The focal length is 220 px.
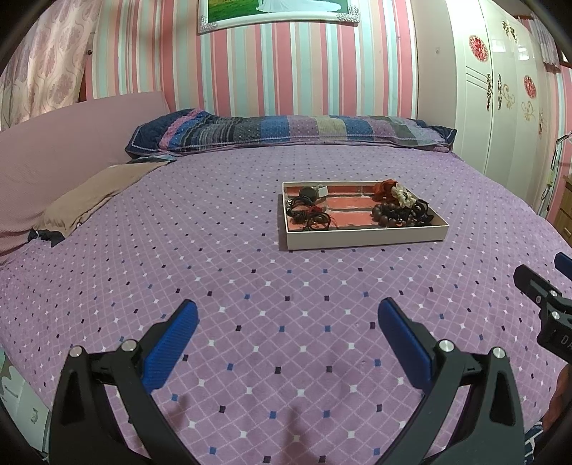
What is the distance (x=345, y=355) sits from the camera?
20.6 centimetres

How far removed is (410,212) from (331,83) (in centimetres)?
160.7

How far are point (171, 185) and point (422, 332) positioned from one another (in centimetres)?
82.1

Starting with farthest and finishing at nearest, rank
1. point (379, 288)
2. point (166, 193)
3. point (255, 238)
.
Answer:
point (166, 193)
point (255, 238)
point (379, 288)

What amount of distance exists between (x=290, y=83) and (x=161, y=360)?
6.359 ft

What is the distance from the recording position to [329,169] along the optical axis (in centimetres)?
74.1

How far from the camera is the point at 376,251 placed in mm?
356

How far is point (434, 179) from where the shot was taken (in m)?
0.666

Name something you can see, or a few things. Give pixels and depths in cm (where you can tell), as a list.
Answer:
- brown bead bracelet (388, 215)
- shallow white tray (365, 240): 36.3 cm
- tan cloth (93, 193)
- striped pillow (286, 131): 115.1 cm

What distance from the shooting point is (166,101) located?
1.564 metres

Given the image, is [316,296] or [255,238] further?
[255,238]

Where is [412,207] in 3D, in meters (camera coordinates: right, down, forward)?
(0.281, -0.060, 0.435)

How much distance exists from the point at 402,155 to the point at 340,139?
36.0 centimetres

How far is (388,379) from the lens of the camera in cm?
17.5

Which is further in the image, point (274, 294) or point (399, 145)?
point (399, 145)

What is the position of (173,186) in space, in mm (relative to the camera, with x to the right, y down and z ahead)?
(-404, -170, 698)

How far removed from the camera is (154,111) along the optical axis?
1391mm

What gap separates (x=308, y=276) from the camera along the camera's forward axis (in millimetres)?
313
